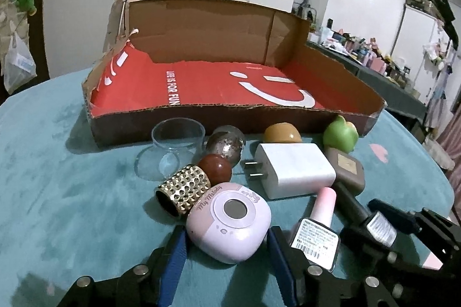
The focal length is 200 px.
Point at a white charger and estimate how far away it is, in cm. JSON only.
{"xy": [294, 167], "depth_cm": 14.6}
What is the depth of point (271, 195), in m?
0.147
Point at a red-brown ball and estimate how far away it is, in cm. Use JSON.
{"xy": [215, 167], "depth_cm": 13.8}
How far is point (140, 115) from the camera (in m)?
0.145
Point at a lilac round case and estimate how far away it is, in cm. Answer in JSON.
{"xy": [228, 222], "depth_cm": 10.7}
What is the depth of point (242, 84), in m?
0.285
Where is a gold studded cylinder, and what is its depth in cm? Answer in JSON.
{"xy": [182, 190], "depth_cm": 12.2}
